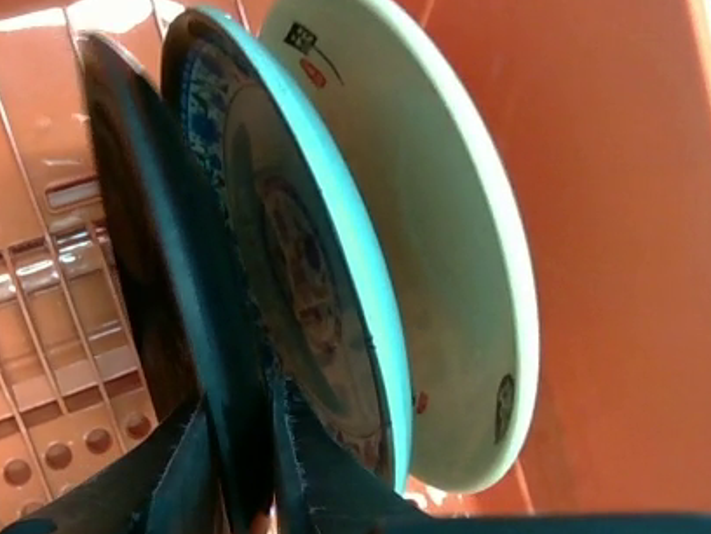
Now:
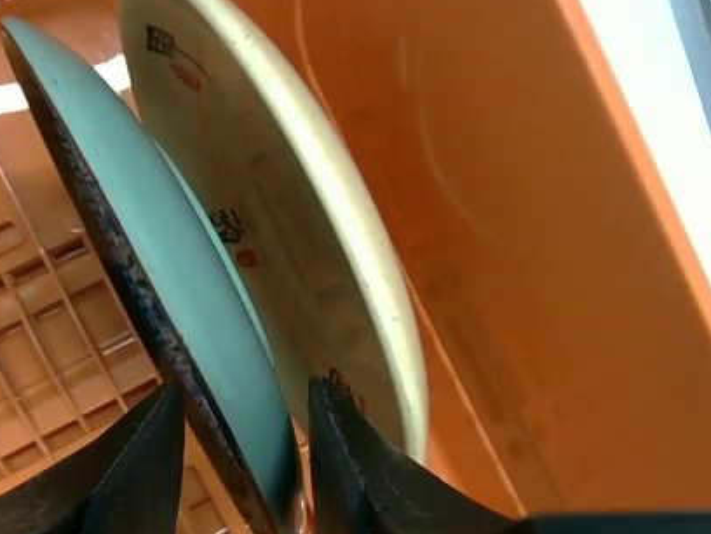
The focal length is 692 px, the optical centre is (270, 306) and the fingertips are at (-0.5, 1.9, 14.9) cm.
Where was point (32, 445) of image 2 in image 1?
[93, 388]
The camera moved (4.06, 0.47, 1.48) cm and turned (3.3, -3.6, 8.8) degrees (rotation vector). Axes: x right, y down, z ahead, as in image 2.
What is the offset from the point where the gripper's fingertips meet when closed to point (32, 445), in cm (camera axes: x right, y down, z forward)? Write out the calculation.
In image 1: (93, 388)
Lens distortion: small
Corrected for the turn = (93, 388) rotated by (-3.3, 3.6, -8.8) degrees = (155, 450)
Parallax in x = 155 - 32 = 123 px
Pixels from centre = 155 - 270 = -115 px
Depth = (focal length * move right - pixels from centre * move ahead) / parallax = (692 * 4.06 - (-115) * 1.48) / 123 = (2809.52 - (-170.2)) / 123 = 2979.72 / 123 = 24.2 cm
Right of the camera = (x - centre x) * depth / focal length = (32 - 270) * 24.2 / 692 = -8.3 cm
Down from the camera = (y - centre y) * depth / focal length = (445 - 306) * 24.2 / 692 = 4.9 cm
Offset = (right, down, depth) - fingertips = (-8.3, 4.9, 24.2) - (-0.5, 1.9, 14.9) = (-7.8, 3.0, 9.3) cm
Between the fingers? no
